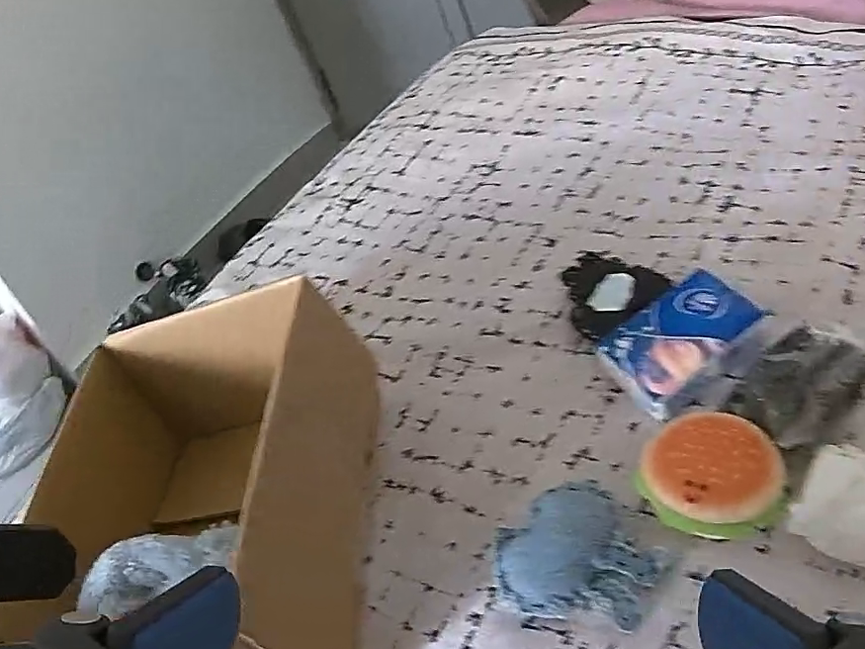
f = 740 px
Prompt: Would the flat blue cloth make it through a 15 cm-wide passage?
Response: yes

